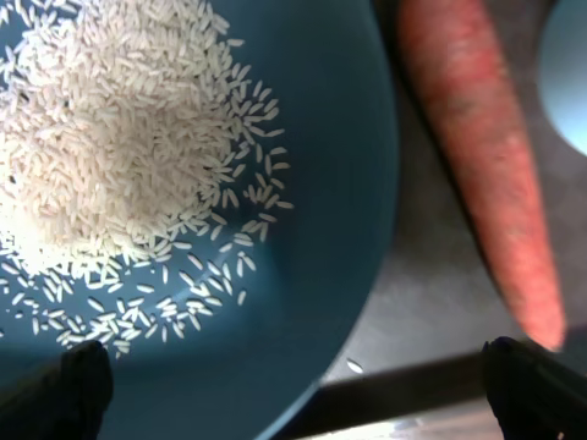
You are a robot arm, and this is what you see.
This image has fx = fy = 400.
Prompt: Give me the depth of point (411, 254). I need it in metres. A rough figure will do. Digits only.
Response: 0.15

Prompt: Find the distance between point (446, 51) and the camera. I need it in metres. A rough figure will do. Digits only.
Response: 0.12

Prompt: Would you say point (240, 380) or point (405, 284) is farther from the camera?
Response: point (405, 284)

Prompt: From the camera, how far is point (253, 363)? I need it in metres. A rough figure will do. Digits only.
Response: 0.13

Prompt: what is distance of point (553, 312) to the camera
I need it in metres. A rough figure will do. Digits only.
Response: 0.14

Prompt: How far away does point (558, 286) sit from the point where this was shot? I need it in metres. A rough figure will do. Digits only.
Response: 0.14

